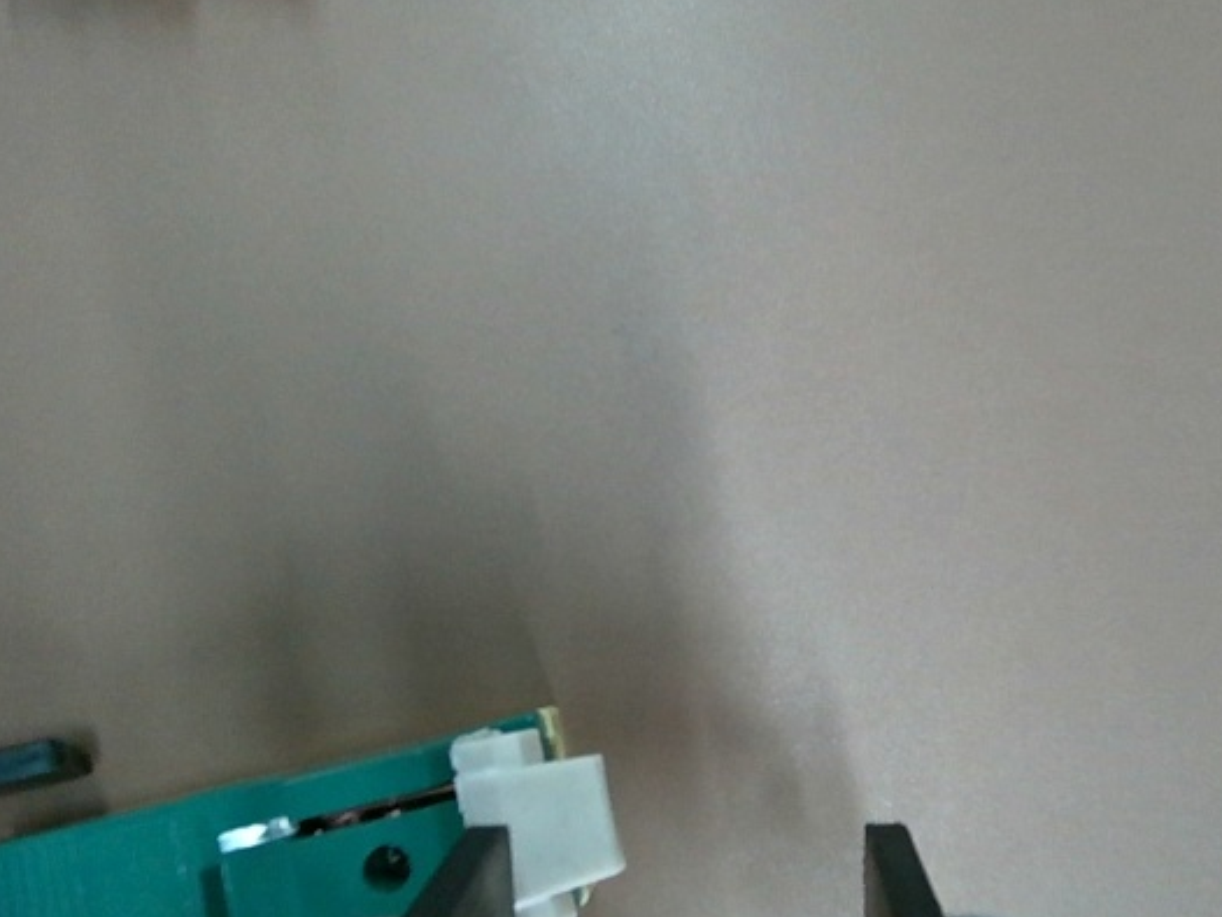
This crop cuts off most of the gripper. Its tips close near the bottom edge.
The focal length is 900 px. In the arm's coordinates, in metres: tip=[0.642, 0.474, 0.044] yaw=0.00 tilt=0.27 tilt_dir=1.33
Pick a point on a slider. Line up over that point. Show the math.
Slider: pixel (550, 820)
Spot straight below the gripper: (680, 835)
Gap right in the picture ≈ -0.024 m
Gap up in the picture ≈ 0.011 m
Picture right, in the arm's axes = (cos(yaw), sin(yaw)) = (cos(0.00), sin(0.00)) = (1.000, 0.000)
Picture up, in the arm's axes = (-sin(yaw), cos(yaw)) = (0.000, 1.000)
Move = gap right × picture right + gap up × picture up = -0.024 × (1.000, 0.000) + 0.011 × (0.000, 1.000) = (-0.024, 0.011) m
New position = tip + move = (0.642, 0.474) + (-0.024, 0.011) = (0.618, 0.485) m
Distance to move = √((-0.024)² + 0.011²) = 0.026 m
Lined up to begin with (within 0.02 m)? 0.026 ≥ 0.02, so no
